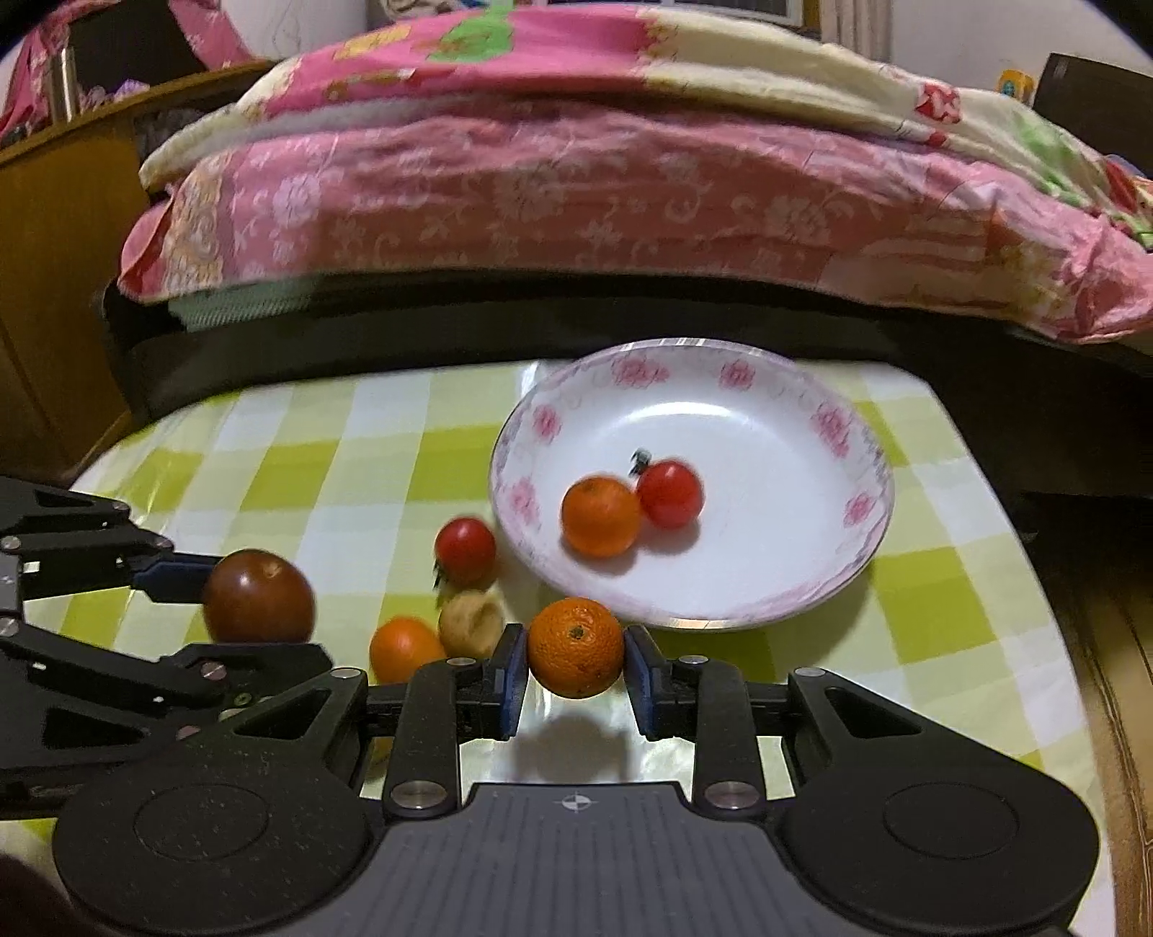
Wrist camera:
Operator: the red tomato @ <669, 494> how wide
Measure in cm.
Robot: 2.9 cm
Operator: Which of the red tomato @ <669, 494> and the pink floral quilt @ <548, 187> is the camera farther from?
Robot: the pink floral quilt
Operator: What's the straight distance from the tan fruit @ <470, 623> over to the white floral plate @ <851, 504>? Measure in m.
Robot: 0.175 m
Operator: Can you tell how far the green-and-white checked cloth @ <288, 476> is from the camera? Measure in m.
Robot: 0.293 m
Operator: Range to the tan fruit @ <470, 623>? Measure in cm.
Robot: 20.2 cm
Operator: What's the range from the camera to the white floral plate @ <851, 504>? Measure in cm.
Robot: 22.4 cm
